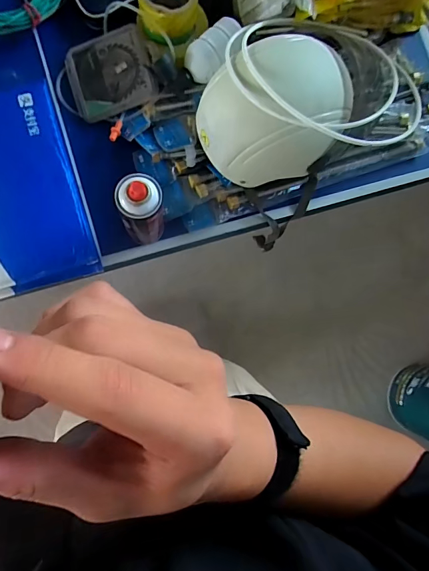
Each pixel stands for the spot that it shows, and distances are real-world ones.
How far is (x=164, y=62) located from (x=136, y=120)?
102 mm

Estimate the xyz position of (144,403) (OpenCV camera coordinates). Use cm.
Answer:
(-2.2, 3.8, 12.1)

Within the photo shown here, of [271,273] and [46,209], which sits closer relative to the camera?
[46,209]

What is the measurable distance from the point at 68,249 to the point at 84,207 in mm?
83

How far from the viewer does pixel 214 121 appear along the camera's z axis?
0.582m

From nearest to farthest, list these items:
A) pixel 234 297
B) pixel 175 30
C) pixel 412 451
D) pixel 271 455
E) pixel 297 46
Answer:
pixel 271 455
pixel 412 451
pixel 297 46
pixel 175 30
pixel 234 297

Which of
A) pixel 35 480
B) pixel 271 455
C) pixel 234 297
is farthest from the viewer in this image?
pixel 234 297

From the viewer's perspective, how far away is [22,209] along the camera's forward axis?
2.065ft

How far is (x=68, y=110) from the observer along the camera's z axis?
2.221 feet

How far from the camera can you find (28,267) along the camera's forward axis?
0.625 metres

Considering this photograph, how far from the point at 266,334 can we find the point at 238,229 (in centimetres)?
90.7

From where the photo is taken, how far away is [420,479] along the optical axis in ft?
0.933

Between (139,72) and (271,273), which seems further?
(271,273)

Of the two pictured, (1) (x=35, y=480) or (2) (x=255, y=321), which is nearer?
(1) (x=35, y=480)

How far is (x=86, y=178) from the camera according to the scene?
67.3 centimetres

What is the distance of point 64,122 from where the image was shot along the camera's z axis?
67.4 centimetres

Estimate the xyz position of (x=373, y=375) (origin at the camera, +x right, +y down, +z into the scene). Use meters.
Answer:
(0.668, 0.379, 1.594)

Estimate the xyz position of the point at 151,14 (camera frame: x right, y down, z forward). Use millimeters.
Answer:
(-102, -441, 617)

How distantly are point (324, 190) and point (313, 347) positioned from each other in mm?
933

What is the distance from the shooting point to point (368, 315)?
1562 millimetres

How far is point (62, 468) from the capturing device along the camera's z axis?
0.442ft

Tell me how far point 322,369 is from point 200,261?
2.142ft

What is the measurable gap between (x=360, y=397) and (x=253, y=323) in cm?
60.8
